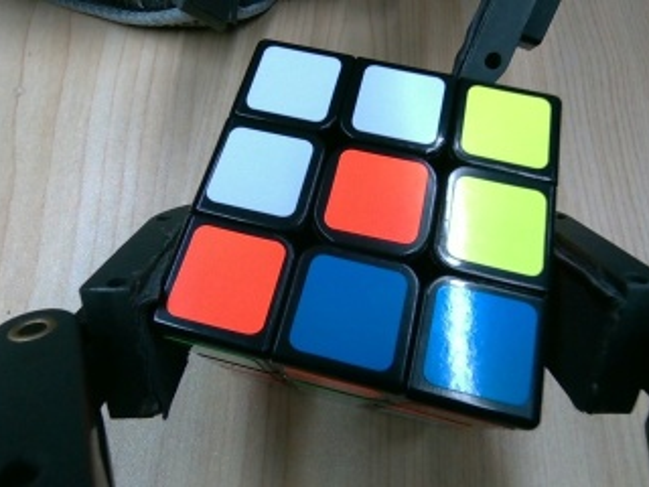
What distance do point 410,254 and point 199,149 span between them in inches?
3.89

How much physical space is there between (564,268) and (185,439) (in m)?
0.093

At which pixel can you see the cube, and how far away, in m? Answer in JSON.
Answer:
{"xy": [374, 234], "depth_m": 0.063}

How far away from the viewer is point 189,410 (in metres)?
0.110

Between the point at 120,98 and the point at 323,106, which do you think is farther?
the point at 120,98

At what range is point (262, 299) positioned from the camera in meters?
0.060

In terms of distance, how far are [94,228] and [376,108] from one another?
0.098m

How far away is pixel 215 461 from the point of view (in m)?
0.106

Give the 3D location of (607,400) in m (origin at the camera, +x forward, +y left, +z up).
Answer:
(0.064, -0.042, -0.023)

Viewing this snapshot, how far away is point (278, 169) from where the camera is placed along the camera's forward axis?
0.067 metres

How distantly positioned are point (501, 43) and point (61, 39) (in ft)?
0.499

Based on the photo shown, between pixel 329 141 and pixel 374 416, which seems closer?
pixel 329 141

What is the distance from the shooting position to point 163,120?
0.144 meters

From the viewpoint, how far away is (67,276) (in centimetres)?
12.4

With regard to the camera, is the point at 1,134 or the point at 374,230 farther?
the point at 1,134

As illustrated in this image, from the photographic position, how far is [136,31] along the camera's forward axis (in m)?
0.159

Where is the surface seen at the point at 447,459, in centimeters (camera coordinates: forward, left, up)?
(10.6, -3.0, -5.2)

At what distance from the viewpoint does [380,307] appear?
5.9cm
